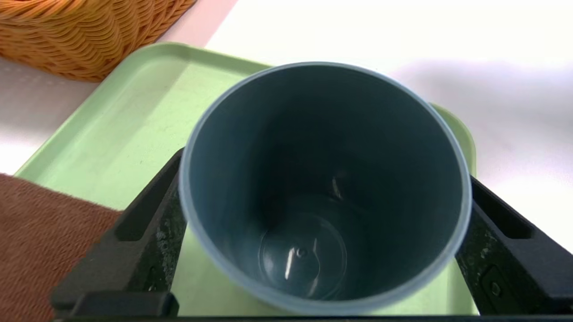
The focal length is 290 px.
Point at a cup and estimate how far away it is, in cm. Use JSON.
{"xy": [324, 188], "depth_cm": 14.3}
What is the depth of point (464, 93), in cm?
23.1
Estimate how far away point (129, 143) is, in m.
0.200
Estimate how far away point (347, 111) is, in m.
0.099
